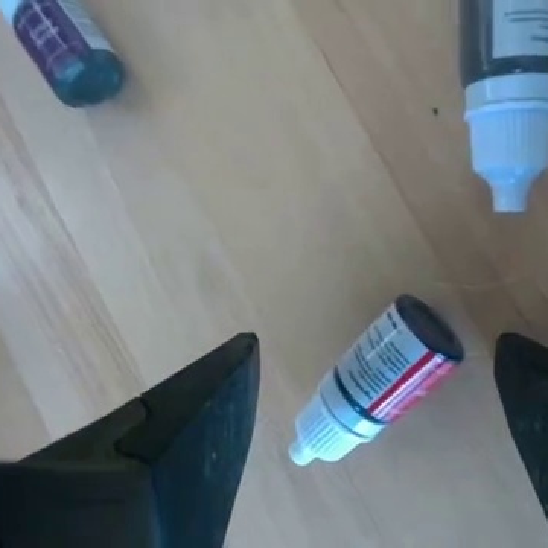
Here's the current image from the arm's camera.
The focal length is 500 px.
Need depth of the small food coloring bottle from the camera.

10.2 cm

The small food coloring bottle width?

1.7 cm

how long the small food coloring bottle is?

4.9 cm

